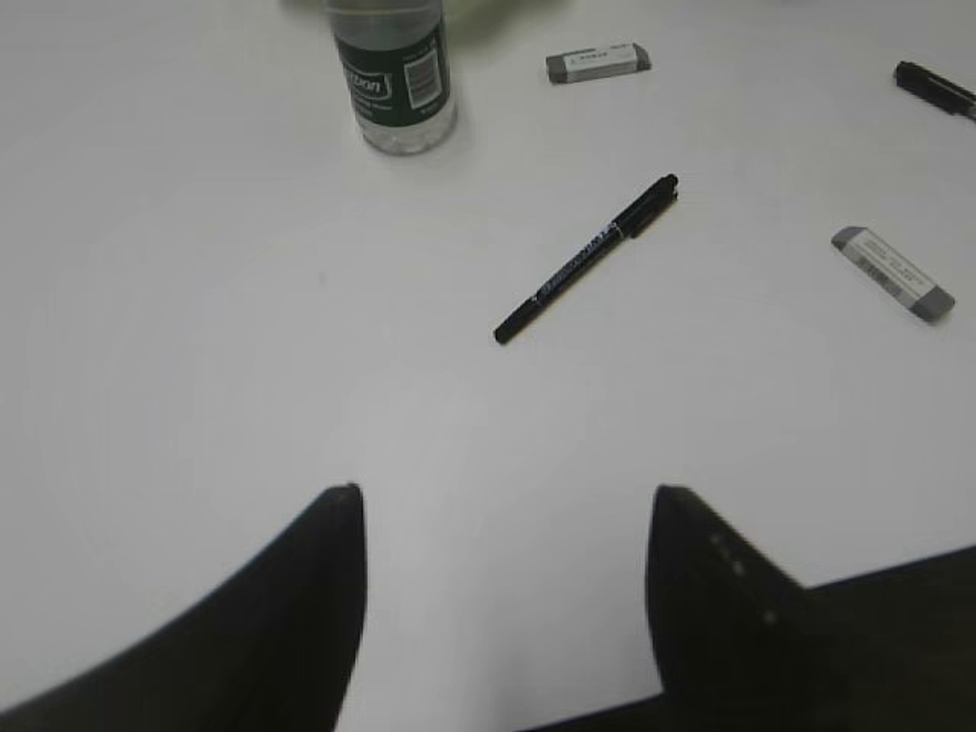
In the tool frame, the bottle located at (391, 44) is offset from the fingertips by 5.2 cm to the left, 7.7 cm up and 29.8 cm forward.
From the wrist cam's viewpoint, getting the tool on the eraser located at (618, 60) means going up.
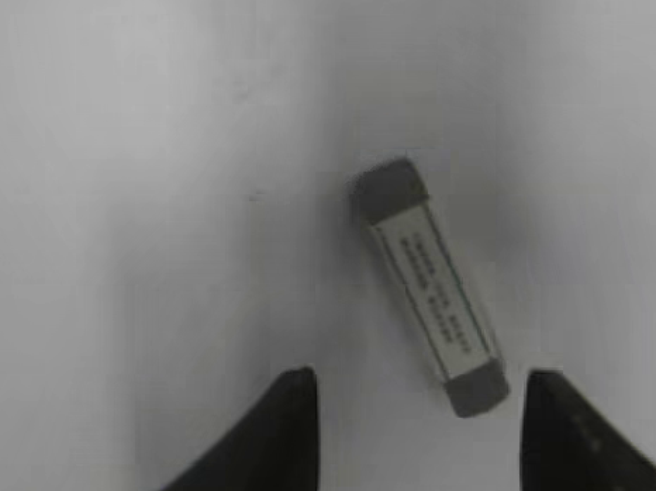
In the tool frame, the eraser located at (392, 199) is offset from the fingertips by 0.6 cm to the left, 2.8 cm up and 5.0 cm forward.
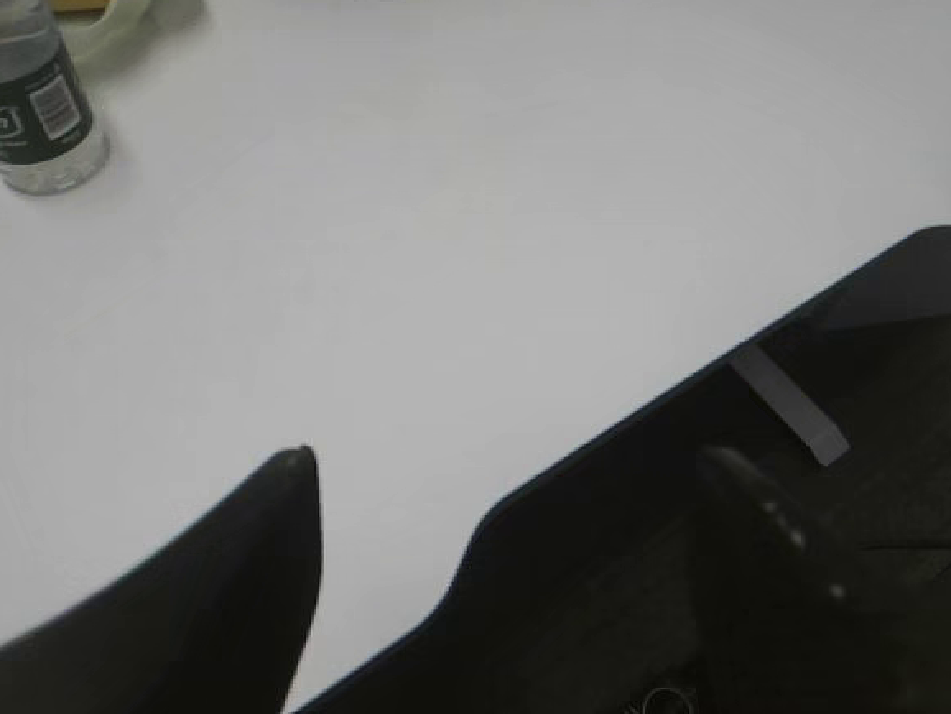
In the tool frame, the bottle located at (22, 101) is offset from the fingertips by 23.5 cm to the left, 1.8 cm up and 31.1 cm forward.
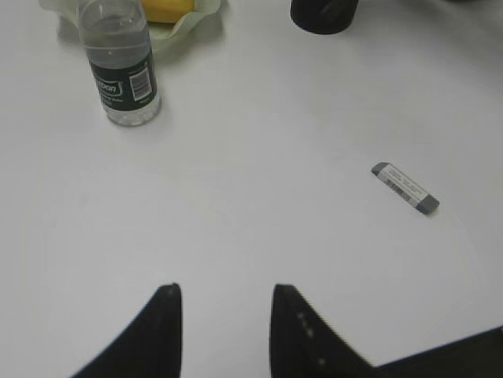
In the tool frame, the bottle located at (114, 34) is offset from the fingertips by 8.9 cm to the left, 7.0 cm up and 29.6 cm forward.
